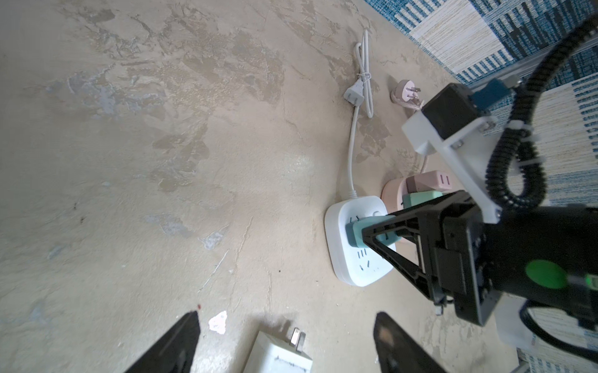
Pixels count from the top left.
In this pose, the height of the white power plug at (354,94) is 0.7 in.
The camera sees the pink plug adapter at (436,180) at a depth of 11.7 in.
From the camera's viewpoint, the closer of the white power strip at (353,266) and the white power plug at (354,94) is the white power strip.
